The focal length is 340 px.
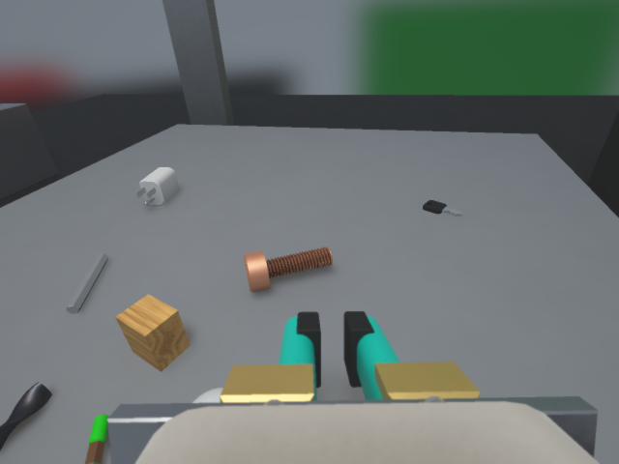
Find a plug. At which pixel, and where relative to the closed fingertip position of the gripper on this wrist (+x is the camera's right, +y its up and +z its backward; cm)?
[159,187], offset (-18.0, 9.4, -24.9)

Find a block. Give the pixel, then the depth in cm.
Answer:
(154, 332), 19.5 cm

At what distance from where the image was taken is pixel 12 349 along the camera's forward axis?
228 millimetres

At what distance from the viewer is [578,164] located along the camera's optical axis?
2.150m

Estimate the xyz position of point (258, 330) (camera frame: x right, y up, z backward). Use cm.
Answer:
(-3.5, -6.8, -23.2)

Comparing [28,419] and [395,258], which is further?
[395,258]

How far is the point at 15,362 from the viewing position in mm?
219

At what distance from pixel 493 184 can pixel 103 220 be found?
45.4 centimetres

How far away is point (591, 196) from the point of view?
369mm

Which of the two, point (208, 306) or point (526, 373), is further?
point (208, 306)

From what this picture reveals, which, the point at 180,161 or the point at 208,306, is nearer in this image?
the point at 208,306

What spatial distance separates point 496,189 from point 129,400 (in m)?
0.406

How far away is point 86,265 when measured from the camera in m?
0.305

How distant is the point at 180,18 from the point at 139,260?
1.382 meters

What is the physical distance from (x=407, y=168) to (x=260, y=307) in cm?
30.4

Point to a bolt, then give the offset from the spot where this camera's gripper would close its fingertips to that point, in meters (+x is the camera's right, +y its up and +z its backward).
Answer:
(281, 266), offset (-0.030, 0.016, -0.125)

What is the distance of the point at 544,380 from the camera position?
192 millimetres

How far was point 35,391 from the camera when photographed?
0.621ft

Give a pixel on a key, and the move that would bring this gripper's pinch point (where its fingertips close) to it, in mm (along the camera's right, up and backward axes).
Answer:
(440, 208), offset (129, 67, -220)

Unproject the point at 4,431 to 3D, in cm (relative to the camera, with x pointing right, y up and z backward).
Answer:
(-15.5, -10.2, -17.2)

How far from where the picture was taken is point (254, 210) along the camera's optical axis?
37.9cm
